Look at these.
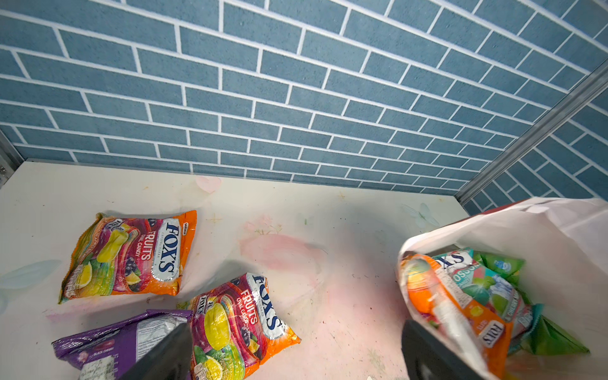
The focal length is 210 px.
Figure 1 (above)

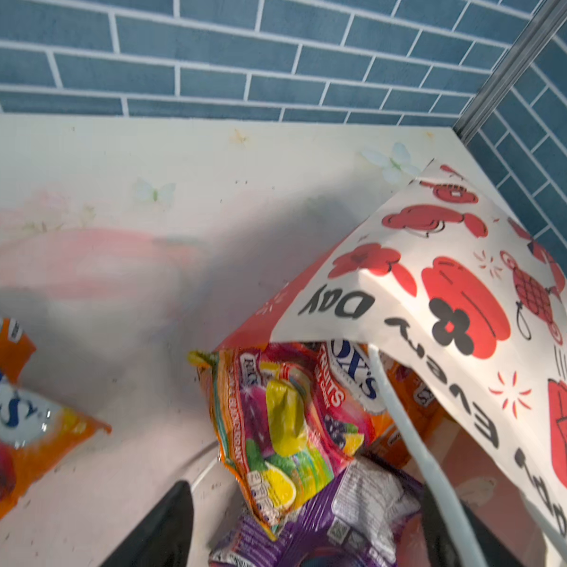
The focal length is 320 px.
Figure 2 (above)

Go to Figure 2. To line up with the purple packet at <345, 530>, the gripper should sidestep right.
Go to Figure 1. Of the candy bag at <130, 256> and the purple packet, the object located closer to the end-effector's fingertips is the purple packet.
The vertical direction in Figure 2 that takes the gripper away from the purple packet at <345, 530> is up.
